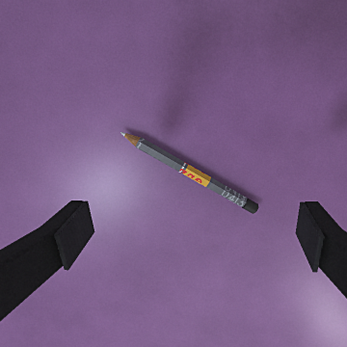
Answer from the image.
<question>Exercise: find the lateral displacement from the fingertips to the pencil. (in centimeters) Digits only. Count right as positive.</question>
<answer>-0.6</answer>
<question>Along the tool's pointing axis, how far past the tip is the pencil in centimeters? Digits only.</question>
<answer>5.7</answer>
